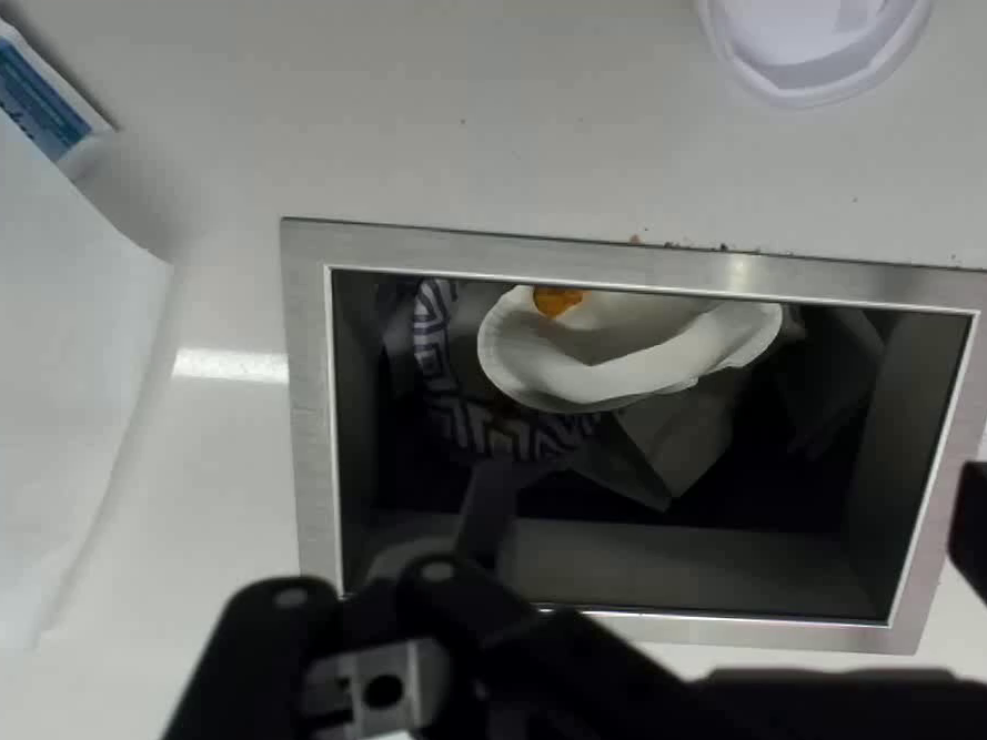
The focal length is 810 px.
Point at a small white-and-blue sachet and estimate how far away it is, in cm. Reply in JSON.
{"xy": [31, 93], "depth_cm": 28.3}
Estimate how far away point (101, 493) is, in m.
0.335
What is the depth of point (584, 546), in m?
0.419
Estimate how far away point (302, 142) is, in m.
0.293
